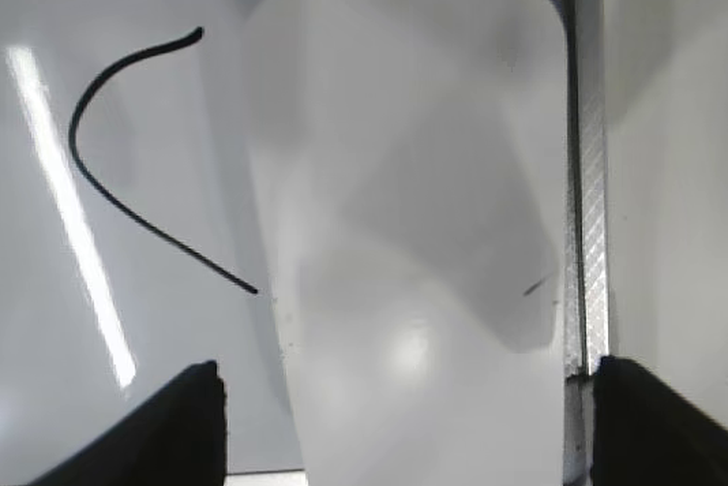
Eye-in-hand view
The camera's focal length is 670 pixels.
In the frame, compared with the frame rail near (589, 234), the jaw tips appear lower.
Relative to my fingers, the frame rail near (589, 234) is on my right.
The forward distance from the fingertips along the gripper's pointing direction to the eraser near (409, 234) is 2.0 centimeters.
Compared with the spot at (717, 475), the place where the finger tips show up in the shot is higher.
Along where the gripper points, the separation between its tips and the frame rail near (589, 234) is 4.8 centimeters.
